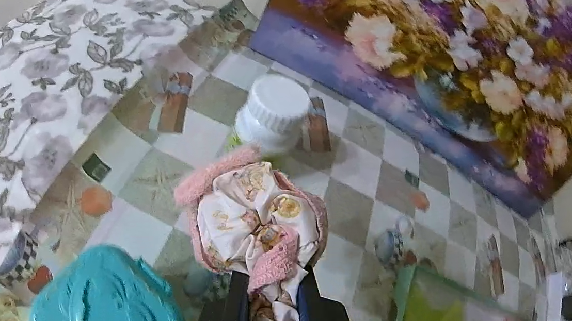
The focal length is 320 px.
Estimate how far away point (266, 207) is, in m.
0.115
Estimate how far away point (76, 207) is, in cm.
24.7
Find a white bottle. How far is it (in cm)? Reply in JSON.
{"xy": [276, 106], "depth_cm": 24.2}
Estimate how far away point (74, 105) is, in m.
0.302
